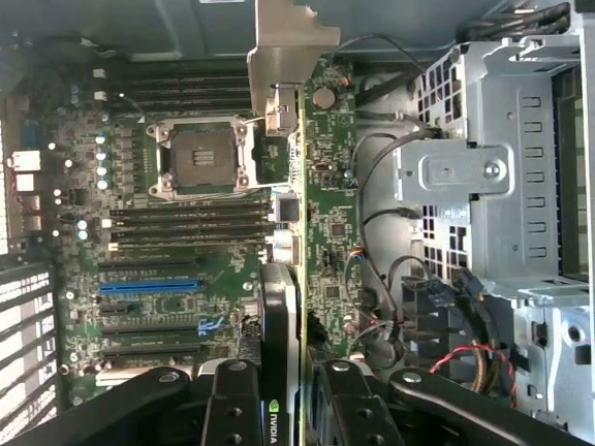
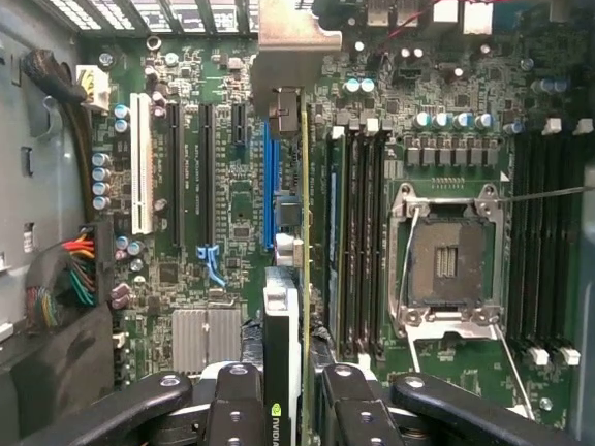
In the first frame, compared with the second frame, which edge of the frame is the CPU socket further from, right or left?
Right
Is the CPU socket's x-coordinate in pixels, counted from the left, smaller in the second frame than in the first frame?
No
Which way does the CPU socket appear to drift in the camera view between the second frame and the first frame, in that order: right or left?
Left
